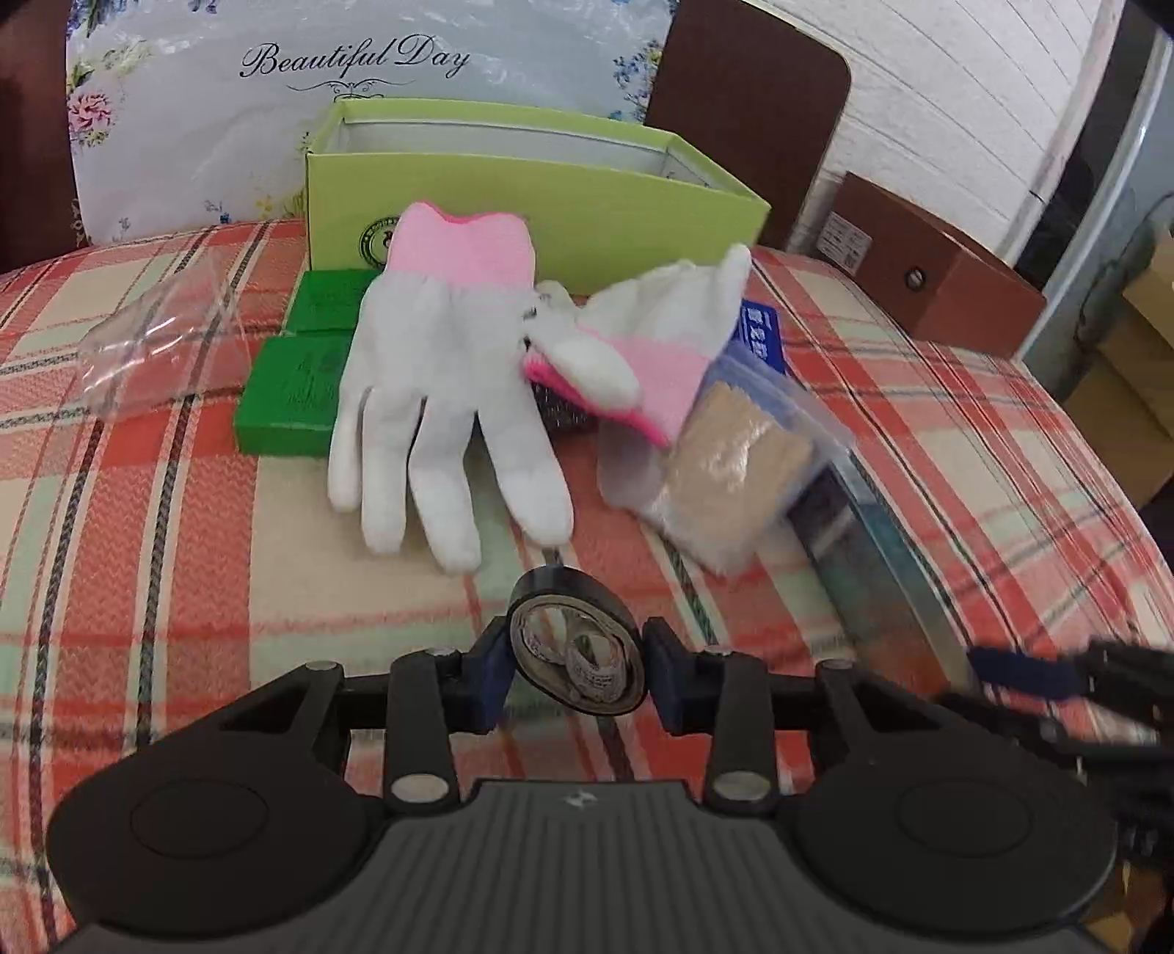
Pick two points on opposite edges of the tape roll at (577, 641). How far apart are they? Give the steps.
Actual size ≈ 3.2 cm
Edges: (512, 647), (639, 634)
Size in pixels = √((639 − 512)² + (647 − 634)²) = 128 px
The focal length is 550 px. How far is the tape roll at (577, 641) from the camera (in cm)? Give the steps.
Distance = focal length × actual size ÷ size in pixels = 550 × 3.2 ÷ 128 = 13.8 cm
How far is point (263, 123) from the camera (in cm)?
28.3
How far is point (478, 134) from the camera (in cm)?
34.7
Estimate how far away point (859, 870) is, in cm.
4.2
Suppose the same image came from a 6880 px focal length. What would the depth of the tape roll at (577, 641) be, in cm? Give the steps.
Distance = focal length × actual size ÷ size in pixels = 6880 × 3.2 ÷ 128 = 172.0 cm
